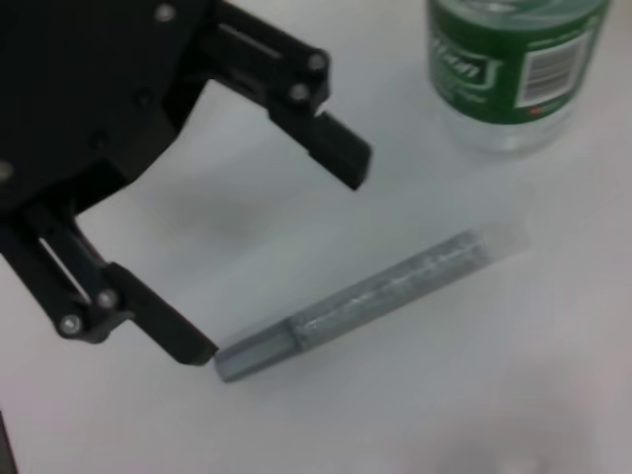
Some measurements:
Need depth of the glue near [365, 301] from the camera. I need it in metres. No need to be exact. About 0.23 metres.
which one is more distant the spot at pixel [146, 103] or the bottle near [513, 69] The bottle near [513, 69].
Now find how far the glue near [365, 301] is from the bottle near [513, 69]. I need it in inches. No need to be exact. About 4 inches.
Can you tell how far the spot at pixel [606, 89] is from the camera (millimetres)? About 251 millimetres.
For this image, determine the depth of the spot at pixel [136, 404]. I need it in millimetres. About 239 millimetres.
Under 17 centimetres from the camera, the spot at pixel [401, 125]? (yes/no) No.
